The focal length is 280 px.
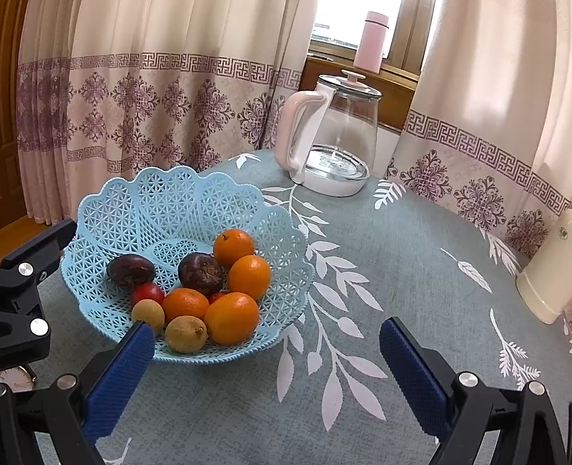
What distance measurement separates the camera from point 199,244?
0.957ft

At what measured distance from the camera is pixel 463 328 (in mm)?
279

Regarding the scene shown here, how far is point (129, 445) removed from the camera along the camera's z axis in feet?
0.40

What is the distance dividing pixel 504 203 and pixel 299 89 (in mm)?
564

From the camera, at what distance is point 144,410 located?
0.15 metres

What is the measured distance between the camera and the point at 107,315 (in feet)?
0.56

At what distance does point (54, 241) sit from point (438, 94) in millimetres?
630

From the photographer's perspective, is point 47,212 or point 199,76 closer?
point 199,76

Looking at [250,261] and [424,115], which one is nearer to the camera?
[250,261]

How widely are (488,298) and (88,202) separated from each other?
1.687ft

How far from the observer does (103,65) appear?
2.539 ft

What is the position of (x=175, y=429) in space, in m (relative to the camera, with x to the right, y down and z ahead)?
(-0.071, 0.131, 0.143)

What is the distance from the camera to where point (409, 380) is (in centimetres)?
8.4

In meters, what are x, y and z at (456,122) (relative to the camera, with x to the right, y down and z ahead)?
(0.381, -0.243, 0.506)

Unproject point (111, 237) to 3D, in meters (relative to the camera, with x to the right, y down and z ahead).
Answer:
(-0.165, 0.004, 0.232)

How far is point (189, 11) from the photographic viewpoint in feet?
1.81

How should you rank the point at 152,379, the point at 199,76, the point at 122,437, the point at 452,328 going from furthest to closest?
the point at 199,76, the point at 452,328, the point at 152,379, the point at 122,437

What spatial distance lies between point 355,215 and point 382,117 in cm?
31.8

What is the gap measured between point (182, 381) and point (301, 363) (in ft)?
0.32

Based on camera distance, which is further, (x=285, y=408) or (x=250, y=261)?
(x=250, y=261)

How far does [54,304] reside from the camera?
179 millimetres

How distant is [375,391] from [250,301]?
0.438ft

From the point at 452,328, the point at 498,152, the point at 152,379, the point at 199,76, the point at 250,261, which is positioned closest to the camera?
the point at 152,379
